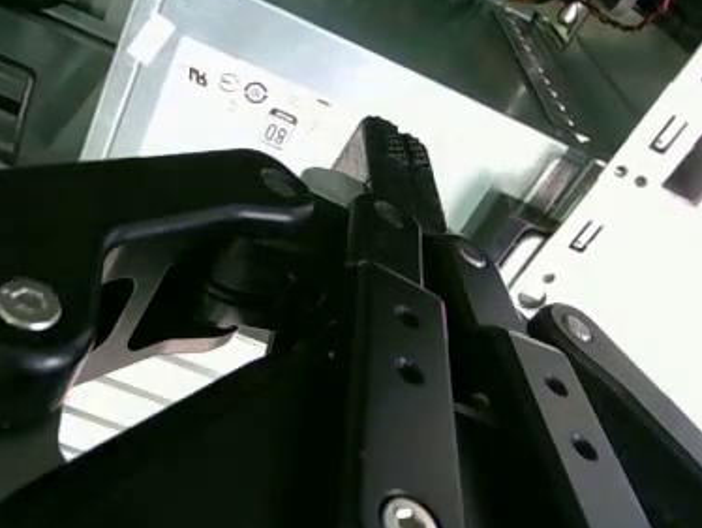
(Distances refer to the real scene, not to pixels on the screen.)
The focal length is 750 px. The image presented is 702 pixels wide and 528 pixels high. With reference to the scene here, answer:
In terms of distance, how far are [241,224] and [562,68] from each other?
0.223 metres

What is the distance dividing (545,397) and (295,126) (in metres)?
0.147

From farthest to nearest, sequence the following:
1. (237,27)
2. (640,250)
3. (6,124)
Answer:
(640,250)
(6,124)
(237,27)

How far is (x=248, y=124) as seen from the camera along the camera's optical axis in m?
0.219

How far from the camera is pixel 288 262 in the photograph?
111mm

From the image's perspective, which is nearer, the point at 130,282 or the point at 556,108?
the point at 130,282

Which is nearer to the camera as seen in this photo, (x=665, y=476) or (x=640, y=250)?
(x=665, y=476)

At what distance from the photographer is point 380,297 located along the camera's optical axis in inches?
3.70

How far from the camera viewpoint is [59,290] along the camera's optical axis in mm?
76

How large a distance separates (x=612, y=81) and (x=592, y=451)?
8.00 inches

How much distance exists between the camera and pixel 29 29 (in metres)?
0.335

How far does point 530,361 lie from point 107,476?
0.053 metres

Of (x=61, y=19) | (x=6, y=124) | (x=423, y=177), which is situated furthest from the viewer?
(x=61, y=19)

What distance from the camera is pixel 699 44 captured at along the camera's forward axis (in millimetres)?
191

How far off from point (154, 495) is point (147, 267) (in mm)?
37

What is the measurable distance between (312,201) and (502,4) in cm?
26.6

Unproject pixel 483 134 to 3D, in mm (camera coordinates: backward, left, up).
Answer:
(-220, -39, 39)

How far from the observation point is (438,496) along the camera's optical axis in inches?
2.71

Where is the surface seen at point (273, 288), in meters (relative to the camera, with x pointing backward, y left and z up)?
(-0.112, 0.012, -0.004)

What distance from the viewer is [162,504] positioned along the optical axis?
6.5cm

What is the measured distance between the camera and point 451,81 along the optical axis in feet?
0.718

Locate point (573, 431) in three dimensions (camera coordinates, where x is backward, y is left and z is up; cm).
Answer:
(-8.5, -2.5, -1.9)

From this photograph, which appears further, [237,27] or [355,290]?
[237,27]
